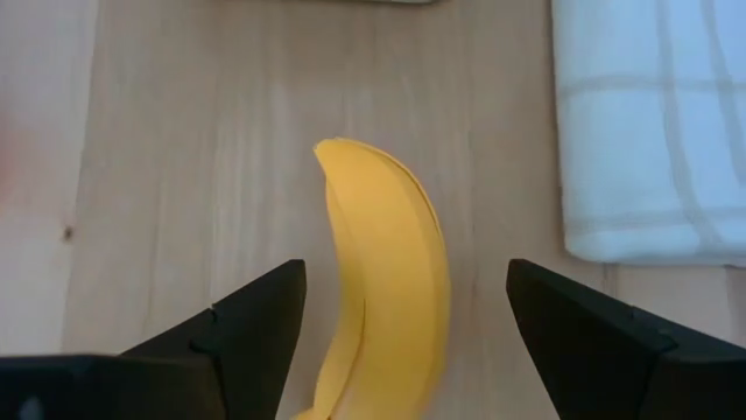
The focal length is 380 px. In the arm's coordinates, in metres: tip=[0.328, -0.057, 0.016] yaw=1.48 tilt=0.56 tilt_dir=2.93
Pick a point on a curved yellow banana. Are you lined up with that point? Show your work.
Curved yellow banana: pixel (391, 280)
Spot straight below the gripper: (411, 279)
Offset right in the image ~ -0.006 m
Offset up in the image ~ -0.001 m
Image right, in the arm's axes = (cos(yaw), sin(yaw)) = (cos(1.48), sin(1.48)) = (0.091, 0.996)
Image up, in the arm's axes = (-sin(yaw), cos(yaw)) = (-0.996, 0.091)
Move = offset right * image right + offset up * image up = -0.006 * (0.091, 0.996) + (-0.001) * (-0.996, 0.091) = (0.000, -0.006) m
New position = tip + move = (0.328, -0.057) + (0.000, -0.006) = (0.328, -0.063) m
Length of the move = sqrt(0.000**2 + (-0.006)**2) = 0.006 m
Lined up (within 0.02 m)? 0.006 < 0.02, so yes
